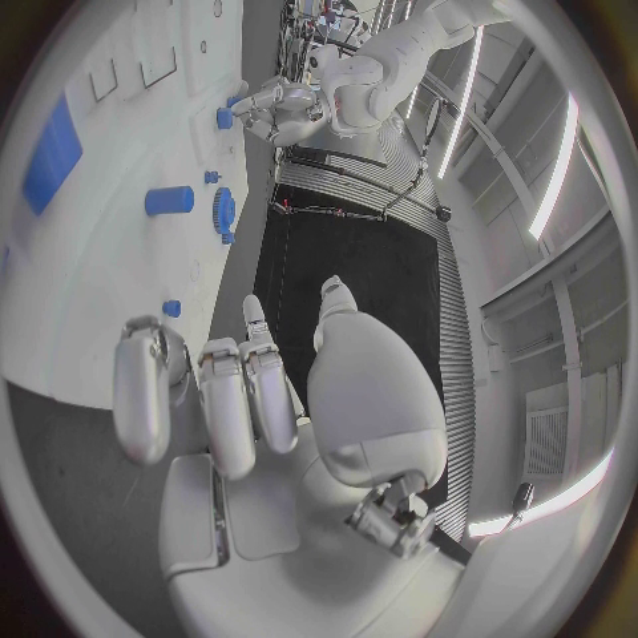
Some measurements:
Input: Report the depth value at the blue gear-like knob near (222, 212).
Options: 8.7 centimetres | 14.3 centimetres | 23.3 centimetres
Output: 23.3 centimetres
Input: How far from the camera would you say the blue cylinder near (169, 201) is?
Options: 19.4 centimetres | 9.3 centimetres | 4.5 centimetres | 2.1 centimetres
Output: 9.3 centimetres
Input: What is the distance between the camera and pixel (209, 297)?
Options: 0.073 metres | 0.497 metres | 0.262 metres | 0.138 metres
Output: 0.262 metres
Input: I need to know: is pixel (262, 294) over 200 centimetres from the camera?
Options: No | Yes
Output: No
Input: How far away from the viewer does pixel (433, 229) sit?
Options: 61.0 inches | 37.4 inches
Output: 61.0 inches
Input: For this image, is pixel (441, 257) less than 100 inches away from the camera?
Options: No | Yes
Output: Yes
